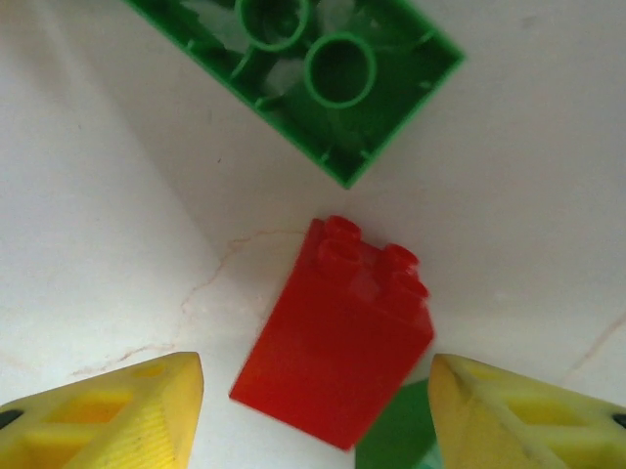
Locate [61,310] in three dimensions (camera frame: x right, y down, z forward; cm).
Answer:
(-8.3, 2.5, 12.6)

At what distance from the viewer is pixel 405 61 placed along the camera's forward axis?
7.6 centimetres

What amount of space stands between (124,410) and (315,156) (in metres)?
0.056

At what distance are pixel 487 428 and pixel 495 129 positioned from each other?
0.064m

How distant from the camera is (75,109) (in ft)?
0.332

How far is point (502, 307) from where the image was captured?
10.6 cm

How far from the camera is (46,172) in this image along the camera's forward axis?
4.28 inches

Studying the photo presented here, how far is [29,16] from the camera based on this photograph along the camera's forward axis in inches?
3.71

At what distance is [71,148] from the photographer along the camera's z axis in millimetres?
105

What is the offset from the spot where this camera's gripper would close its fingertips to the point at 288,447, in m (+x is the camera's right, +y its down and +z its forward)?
(-0.009, 0.041, 0.041)

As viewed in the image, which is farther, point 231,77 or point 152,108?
point 152,108

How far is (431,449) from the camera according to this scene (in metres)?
0.096

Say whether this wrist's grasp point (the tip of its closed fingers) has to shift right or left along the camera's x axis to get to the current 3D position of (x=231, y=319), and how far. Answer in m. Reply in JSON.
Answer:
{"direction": "left", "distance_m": 0.026}

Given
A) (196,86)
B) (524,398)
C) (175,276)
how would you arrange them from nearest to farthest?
(524,398)
(196,86)
(175,276)

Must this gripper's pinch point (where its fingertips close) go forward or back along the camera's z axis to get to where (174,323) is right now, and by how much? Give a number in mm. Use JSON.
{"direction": "forward", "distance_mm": 28}

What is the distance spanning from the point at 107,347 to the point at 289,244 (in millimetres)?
76

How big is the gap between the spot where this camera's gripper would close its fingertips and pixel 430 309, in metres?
0.038

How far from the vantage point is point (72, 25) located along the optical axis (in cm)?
9.4

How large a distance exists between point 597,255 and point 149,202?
120 millimetres

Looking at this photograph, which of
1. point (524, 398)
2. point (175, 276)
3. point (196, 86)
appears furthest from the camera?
point (175, 276)

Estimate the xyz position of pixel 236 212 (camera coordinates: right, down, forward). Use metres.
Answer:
(-0.021, -0.006, 0.106)

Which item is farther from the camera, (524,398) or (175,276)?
(175,276)

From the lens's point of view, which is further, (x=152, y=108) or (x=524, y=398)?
(x=152, y=108)

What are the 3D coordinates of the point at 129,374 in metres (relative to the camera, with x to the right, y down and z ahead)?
(-0.037, 0.029, 0.078)

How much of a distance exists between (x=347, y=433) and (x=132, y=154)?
9.0 centimetres

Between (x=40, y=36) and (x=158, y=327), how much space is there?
0.087 meters

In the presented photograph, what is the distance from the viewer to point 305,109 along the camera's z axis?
0.296 feet
